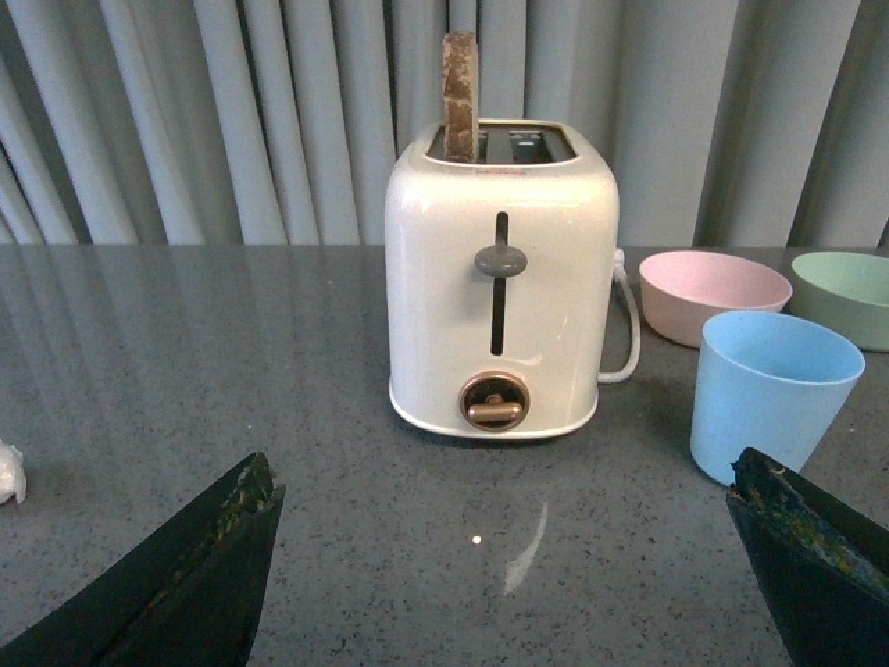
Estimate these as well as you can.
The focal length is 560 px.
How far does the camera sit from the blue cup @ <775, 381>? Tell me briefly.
Estimated at 25.9 centimetres.
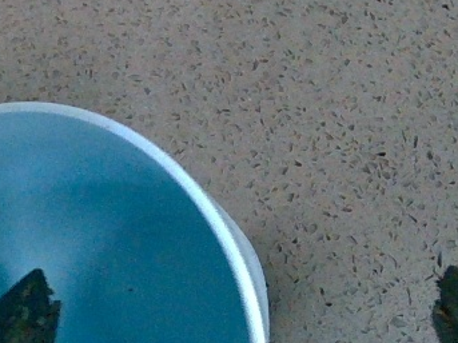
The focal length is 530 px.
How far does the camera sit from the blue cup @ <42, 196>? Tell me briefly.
Estimated at 12.5 centimetres.
